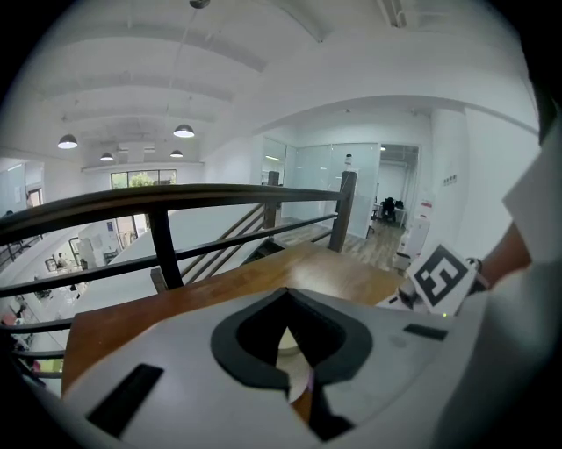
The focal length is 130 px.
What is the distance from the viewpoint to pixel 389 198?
4176mm

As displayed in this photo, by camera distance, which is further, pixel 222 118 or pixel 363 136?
pixel 222 118

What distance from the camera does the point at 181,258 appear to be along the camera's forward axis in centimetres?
39.1

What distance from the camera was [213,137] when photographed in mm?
3793

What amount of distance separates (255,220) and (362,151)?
9.816 feet

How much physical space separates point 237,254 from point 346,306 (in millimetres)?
2299

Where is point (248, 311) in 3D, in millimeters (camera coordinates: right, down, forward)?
(-19, 51, 66)

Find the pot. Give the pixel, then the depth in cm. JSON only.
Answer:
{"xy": [285, 344], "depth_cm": 21.4}

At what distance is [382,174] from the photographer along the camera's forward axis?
4.231 m

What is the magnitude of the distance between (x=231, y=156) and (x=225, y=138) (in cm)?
60.7

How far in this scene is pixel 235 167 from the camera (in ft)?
11.126

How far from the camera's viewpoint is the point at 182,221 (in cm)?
149.9

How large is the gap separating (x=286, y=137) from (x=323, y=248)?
3.912 metres

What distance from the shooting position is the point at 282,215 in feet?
14.136

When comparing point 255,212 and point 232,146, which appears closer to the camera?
point 255,212

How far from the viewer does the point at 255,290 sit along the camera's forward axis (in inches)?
14.09

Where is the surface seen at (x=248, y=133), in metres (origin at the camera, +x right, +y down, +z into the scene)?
(-0.753, -2.038, 2.616)

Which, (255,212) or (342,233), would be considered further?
(255,212)
